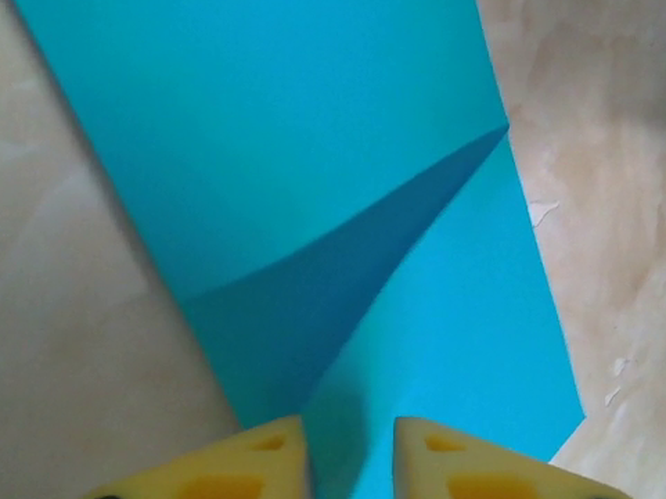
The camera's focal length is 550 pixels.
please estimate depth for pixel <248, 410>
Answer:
Somewhere near 10.5 centimeters.
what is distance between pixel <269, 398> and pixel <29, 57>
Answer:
It comes to 7.1 centimeters.
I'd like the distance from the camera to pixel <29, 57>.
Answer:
It's about 8.2 centimeters away.
